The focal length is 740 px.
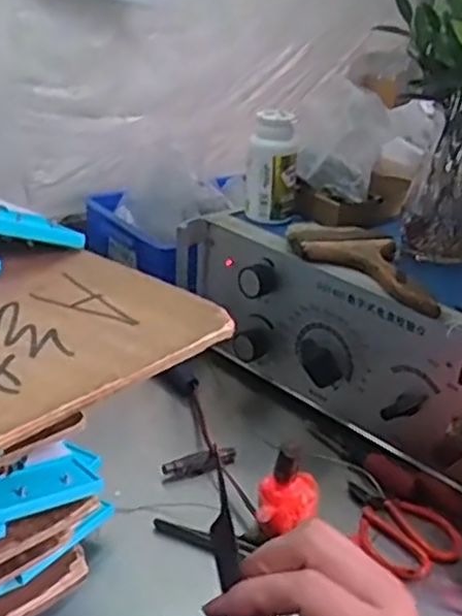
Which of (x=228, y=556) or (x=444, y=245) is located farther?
(x=444, y=245)

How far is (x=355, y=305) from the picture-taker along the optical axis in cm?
64.8

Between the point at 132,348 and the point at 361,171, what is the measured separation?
49.4cm

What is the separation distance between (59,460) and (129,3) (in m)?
0.646

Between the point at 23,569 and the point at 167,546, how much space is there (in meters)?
0.118

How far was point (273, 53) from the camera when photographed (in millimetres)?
1108

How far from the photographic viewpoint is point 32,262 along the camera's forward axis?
1.421 ft

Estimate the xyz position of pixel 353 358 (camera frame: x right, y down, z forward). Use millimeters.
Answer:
(112, 46, 666)

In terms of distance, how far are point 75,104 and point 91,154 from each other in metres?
0.069

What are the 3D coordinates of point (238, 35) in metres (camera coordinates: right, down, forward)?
(0.012, -0.380, 1.042)

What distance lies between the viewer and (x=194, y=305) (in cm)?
40.6

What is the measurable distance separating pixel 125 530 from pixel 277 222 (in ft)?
1.117

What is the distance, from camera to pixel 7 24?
2.810ft

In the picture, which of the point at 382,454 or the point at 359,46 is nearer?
the point at 382,454

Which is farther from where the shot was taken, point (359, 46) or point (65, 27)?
point (359, 46)

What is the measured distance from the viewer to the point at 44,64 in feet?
2.977

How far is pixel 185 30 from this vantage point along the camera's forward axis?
99.0 cm

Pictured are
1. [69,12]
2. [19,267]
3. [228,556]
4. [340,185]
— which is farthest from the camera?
[69,12]

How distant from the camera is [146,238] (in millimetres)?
886

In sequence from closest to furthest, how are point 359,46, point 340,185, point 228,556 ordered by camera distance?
point 228,556
point 340,185
point 359,46

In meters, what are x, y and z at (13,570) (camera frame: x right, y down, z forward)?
(-0.136, 0.165, 0.469)

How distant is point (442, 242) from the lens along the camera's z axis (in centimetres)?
69.1

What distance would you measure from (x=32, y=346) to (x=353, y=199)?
0.499 m
